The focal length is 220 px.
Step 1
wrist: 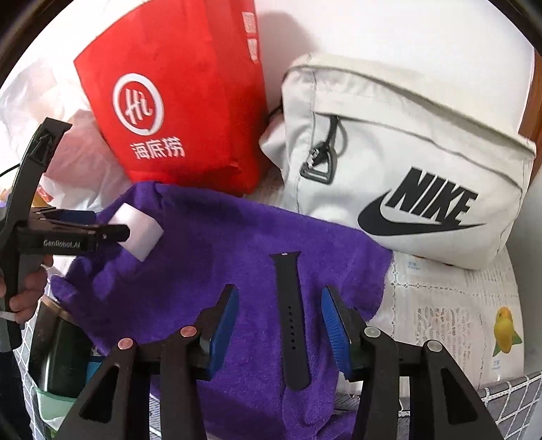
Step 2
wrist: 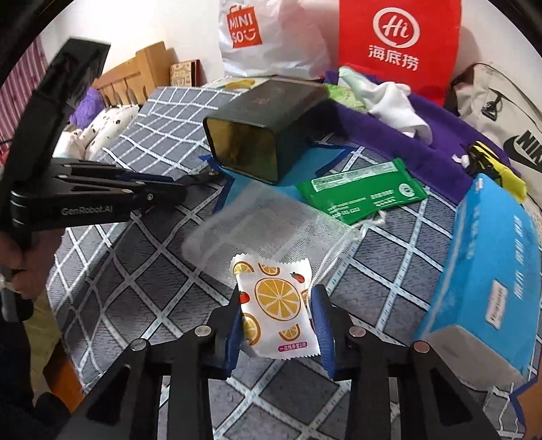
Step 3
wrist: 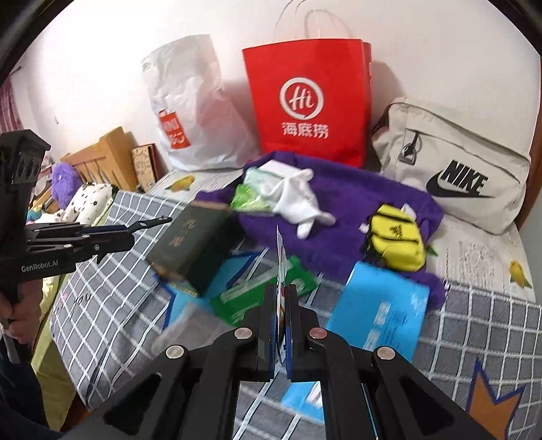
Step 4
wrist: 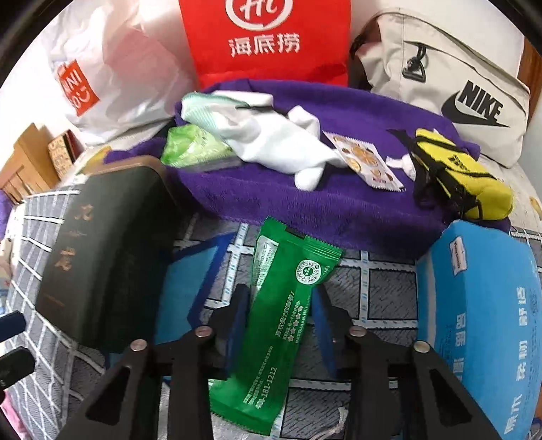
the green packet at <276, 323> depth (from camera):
0.109 m
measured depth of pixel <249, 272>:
0.134 m
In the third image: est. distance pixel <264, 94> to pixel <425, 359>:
0.498 m
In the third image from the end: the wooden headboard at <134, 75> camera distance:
0.726 m
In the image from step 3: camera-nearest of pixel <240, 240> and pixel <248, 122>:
pixel <240, 240>
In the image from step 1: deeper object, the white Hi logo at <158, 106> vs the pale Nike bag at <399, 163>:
the white Hi logo
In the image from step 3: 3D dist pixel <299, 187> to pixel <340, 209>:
0.084 m
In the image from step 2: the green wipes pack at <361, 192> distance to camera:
0.181 m
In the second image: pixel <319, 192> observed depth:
0.184 m
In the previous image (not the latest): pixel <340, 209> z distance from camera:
0.346 m
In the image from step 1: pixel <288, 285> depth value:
0.200 m
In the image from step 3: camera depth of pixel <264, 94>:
0.385 m
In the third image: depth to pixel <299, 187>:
0.313 m
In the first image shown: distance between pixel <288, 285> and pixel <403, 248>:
0.125 m
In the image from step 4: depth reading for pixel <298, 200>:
0.123 m
